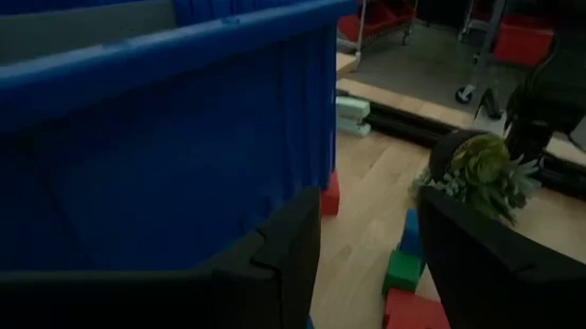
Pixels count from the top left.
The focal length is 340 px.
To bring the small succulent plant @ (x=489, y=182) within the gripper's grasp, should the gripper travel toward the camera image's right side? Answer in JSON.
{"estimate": "yes"}
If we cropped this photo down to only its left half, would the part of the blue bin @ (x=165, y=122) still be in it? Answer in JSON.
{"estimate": "yes"}
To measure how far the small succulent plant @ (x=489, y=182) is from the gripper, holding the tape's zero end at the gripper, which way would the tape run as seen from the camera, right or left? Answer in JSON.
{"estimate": "right"}
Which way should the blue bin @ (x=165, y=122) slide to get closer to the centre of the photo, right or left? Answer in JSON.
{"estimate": "right"}
